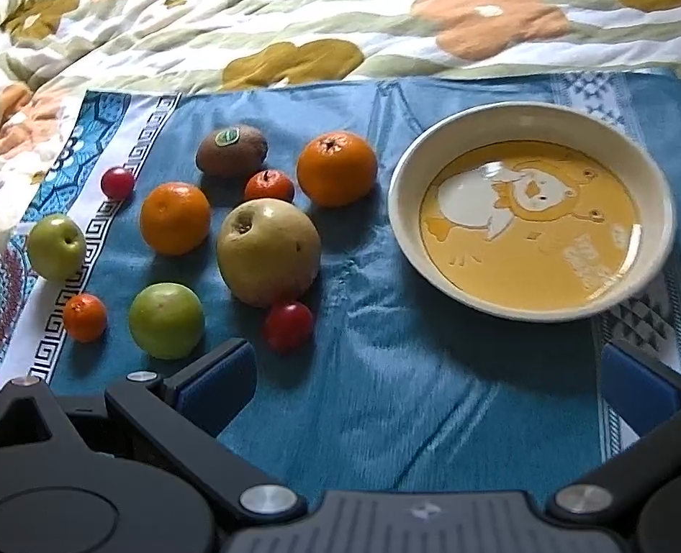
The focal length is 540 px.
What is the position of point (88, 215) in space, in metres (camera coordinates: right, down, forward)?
(-0.244, -0.052, 0.476)

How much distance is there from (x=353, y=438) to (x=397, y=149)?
0.825ft

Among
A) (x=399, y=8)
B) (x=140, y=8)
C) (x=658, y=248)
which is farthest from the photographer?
(x=140, y=8)

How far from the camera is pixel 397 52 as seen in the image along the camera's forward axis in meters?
0.854

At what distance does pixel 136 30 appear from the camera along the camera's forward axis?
1082mm

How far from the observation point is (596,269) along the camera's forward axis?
339mm

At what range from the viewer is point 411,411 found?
31.5cm

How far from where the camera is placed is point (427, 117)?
465mm

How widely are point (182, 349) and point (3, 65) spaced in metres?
1.099

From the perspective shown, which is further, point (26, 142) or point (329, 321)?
point (26, 142)

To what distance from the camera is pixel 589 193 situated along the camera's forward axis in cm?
37.7

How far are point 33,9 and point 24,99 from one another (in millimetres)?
402

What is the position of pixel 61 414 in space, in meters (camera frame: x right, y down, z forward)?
(-0.046, 0.023, 0.078)

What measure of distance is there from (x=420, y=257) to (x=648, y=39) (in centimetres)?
74.4

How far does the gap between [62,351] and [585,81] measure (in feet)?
1.723

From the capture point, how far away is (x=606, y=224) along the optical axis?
0.357 m

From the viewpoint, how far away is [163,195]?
40.2 cm

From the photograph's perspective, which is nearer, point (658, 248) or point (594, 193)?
point (658, 248)

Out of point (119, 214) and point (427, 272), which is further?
point (119, 214)

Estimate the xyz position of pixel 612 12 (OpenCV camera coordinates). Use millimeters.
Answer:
(508, -500, 834)

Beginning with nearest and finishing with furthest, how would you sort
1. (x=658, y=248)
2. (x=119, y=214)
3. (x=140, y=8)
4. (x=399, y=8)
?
(x=658, y=248), (x=119, y=214), (x=399, y=8), (x=140, y=8)

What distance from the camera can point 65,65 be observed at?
108.6cm

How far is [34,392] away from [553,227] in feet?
1.169
